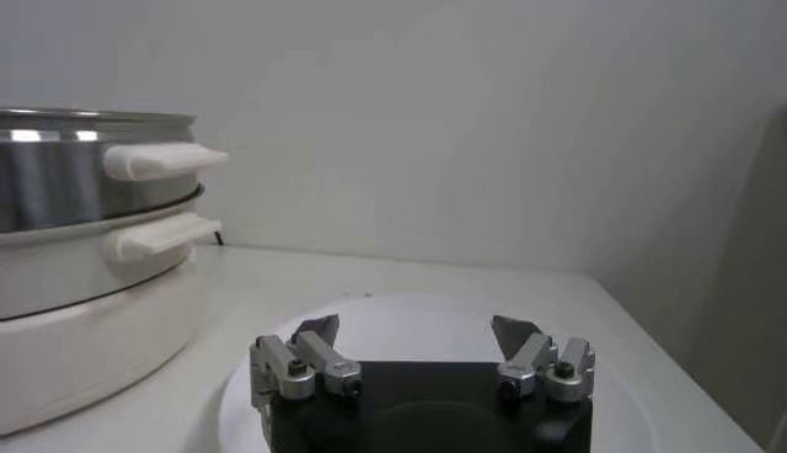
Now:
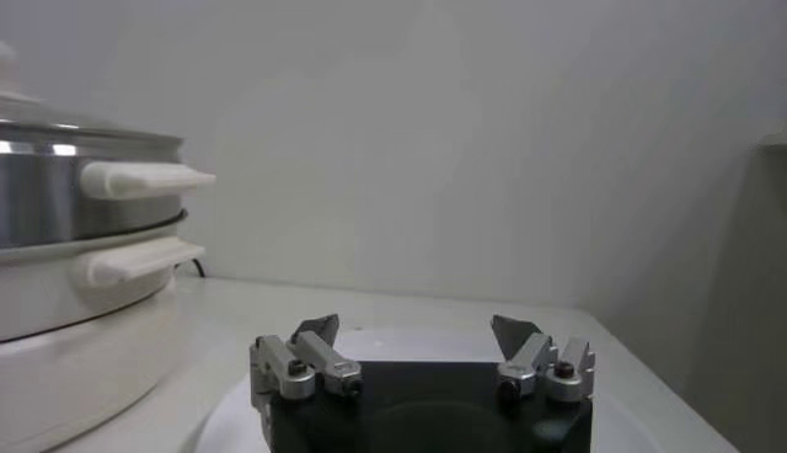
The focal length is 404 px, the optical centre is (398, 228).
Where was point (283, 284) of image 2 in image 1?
[297, 252]
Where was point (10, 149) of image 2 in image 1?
[39, 137]
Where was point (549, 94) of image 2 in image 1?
[559, 58]
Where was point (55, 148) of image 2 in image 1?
[79, 134]
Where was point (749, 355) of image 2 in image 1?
[753, 319]
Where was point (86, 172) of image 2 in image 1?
[108, 157]
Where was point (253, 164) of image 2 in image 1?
[265, 135]
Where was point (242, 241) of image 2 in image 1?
[257, 211]
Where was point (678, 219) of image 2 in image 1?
[688, 186]
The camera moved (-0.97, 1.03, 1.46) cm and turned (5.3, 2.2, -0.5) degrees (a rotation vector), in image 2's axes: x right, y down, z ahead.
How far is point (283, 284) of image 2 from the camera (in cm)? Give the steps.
Match in image 1: (297, 252)
Lens distortion: small
Without the rotation = (297, 252) rotated by (-5.3, -2.2, 0.5) degrees = (279, 289)
Disparity in y = 289 − 284 = 5 px, too small to triangulate
Depth ≈ 65.7 cm
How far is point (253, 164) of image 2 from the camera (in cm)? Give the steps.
Match in image 1: (265, 135)
Lens distortion: small
Without the rotation = (265, 135) rotated by (-5.3, -2.2, 0.5) degrees = (251, 171)
Disparity in y = 171 − 164 = 7 px, too small to triangulate
Depth ≈ 63.7 cm
